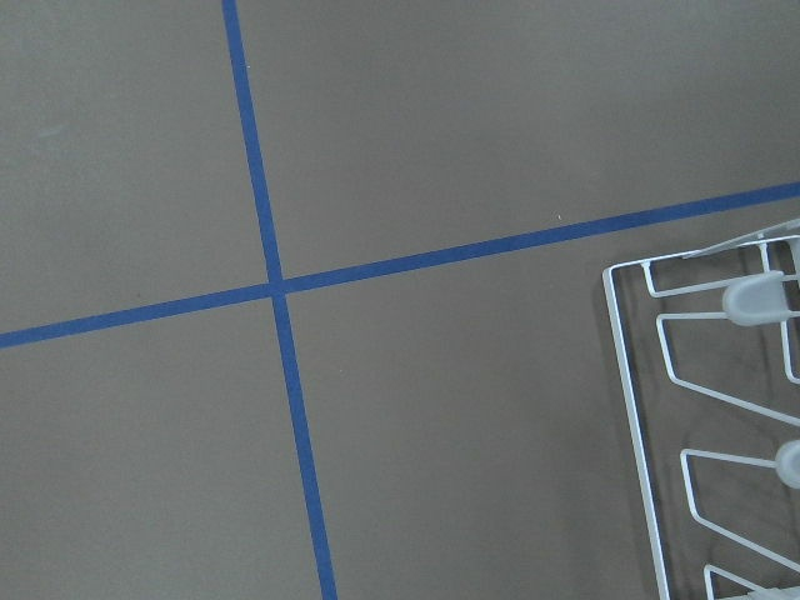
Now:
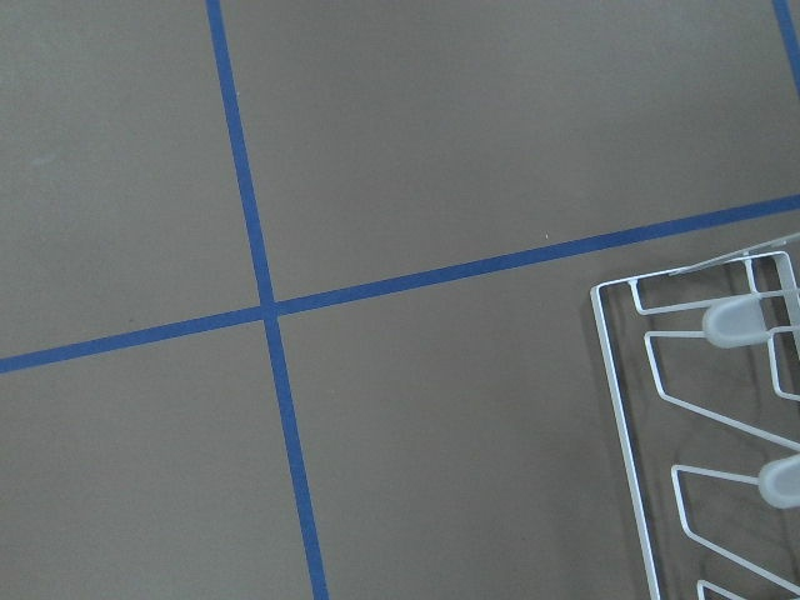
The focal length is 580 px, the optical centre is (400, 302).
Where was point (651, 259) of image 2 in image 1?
[665, 241]
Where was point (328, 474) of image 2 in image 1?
[334, 453]
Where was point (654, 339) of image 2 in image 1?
[666, 322]
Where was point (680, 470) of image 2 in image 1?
[689, 454]
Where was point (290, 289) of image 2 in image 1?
[299, 267]
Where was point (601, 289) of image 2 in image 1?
[614, 271]
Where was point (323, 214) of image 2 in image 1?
[332, 191]
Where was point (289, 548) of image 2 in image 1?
[294, 526]
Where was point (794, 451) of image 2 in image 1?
out of view
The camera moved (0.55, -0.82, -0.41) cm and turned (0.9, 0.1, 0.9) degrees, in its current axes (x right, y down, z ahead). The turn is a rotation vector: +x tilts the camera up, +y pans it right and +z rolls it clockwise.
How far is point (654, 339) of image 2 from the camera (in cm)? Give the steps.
In image 1: (666, 322)
Lens distortion: small
With the camera's turn undone = (666, 322) rotated by (-0.9, -0.1, -0.9) degrees = (665, 327)
Parallax in y = 327 - 339 = -12 px
Pixels from centre = 327 - 302 = 25 px
Depth = (focal length * move down - pixels from centre * move ahead) / parallax = (580 * (-0.82) - 25 * (-0.41)) / (-12) = (-475.6 - (-10.25)) / (-12) = -465.35 / (-12) = 38.8 cm
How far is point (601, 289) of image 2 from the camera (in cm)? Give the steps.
In image 1: (614, 271)
Lens distortion: small
With the camera's turn undone = (614, 271) rotated by (-0.9, -0.1, -0.9) degrees = (612, 277)
Parallax in y = 277 - 289 = -12 px
Pixels from centre = 277 - 302 = -25 px
Depth = (focal length * move down - pixels from centre * move ahead) / parallax = (580 * (-0.82) - (-25) * (-0.41)) / (-12) = (-475.6 - 10.25) / (-12) = -485.85 / (-12) = 40.5 cm
